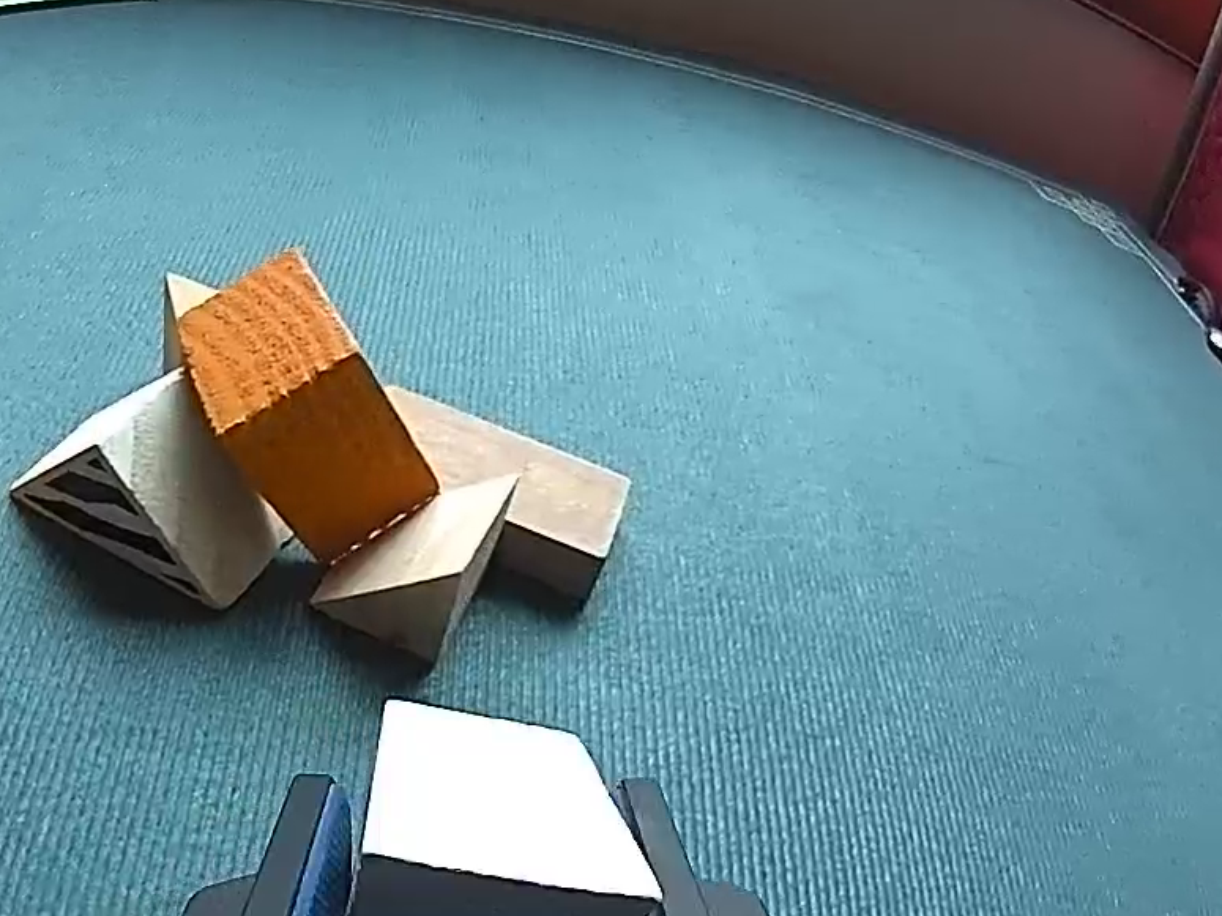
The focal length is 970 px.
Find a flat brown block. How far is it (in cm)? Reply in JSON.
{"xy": [547, 508], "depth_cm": 20.3}
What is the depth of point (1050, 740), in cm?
20.4
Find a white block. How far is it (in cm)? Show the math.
Pixel: (492, 823)
Edges: (363, 831), (658, 881)
Apparent span = √((658 - 363)² + (881 - 831)²) = 299 px
True span ≈ 3.2 cm
Depth = focal length × true span / apparent span = 970 × 3.2 / 299 = 10.4 cm
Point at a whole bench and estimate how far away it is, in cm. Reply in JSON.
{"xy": [784, 303], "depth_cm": 31.5}
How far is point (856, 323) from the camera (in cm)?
31.8
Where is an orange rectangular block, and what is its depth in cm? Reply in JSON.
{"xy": [303, 405], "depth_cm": 17.0}
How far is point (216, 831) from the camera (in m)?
0.155
